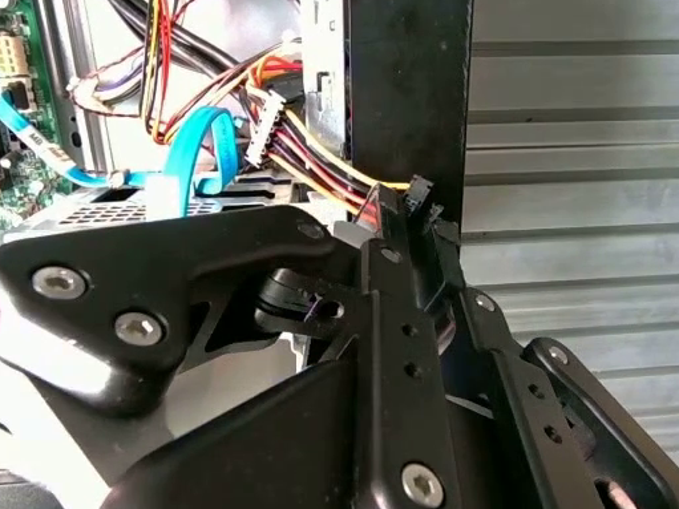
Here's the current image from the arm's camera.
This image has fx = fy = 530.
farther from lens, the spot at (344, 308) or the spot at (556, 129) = the spot at (556, 129)
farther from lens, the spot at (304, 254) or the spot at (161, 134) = the spot at (161, 134)
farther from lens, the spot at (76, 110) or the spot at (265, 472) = the spot at (76, 110)
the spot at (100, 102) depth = 29cm
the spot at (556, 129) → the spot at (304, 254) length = 28cm
